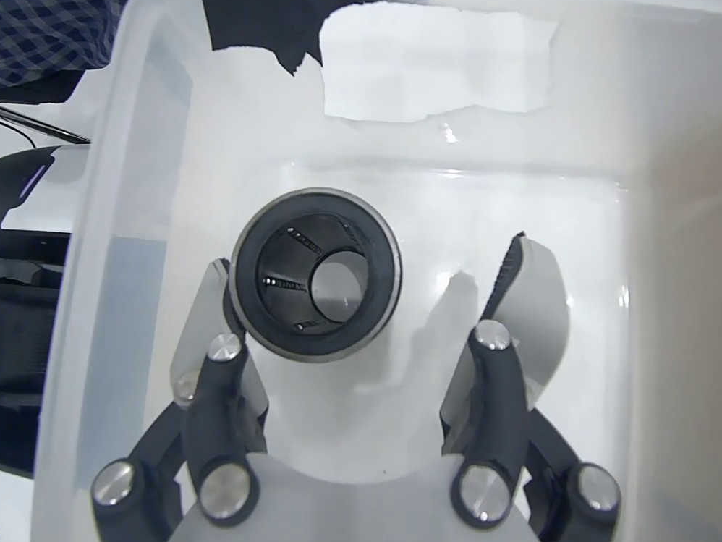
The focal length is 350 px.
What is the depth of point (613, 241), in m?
0.158
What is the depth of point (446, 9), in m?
0.086
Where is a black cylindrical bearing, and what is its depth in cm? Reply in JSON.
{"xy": [342, 274], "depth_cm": 16.8}
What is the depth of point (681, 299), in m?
0.126
